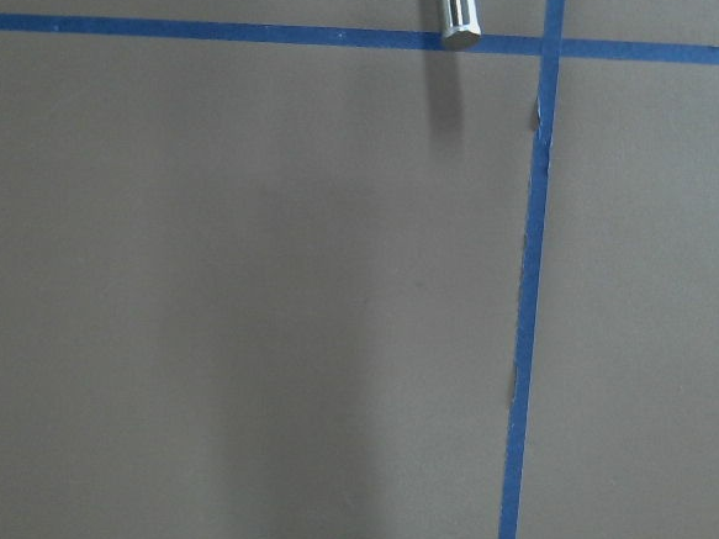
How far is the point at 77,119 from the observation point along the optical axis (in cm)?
33.8

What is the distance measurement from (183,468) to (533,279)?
23.4 cm

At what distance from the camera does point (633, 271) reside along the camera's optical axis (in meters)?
0.316

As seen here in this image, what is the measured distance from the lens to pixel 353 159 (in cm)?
32.5

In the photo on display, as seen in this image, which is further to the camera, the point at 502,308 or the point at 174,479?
the point at 174,479

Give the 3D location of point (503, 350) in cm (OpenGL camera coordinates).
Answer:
(8.2, -4.6, -32.4)

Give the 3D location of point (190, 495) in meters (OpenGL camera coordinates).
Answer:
(-0.101, -0.135, -0.344)

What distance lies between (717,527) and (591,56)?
275mm

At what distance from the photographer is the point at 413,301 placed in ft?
1.073

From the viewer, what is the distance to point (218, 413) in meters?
0.340

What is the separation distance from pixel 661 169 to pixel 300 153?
0.202 metres

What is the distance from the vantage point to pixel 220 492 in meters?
0.343

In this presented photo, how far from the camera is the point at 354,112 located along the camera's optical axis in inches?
12.76

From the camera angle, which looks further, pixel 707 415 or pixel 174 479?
pixel 174 479

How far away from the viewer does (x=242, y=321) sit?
336 millimetres

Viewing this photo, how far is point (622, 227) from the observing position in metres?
0.315

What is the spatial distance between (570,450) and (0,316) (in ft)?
1.139

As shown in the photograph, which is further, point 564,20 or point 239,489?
point 239,489

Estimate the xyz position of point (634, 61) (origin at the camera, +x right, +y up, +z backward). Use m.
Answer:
(0.151, 0.115, -0.310)

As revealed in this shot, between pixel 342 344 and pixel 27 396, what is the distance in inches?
7.69

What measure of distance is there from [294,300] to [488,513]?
16.8cm
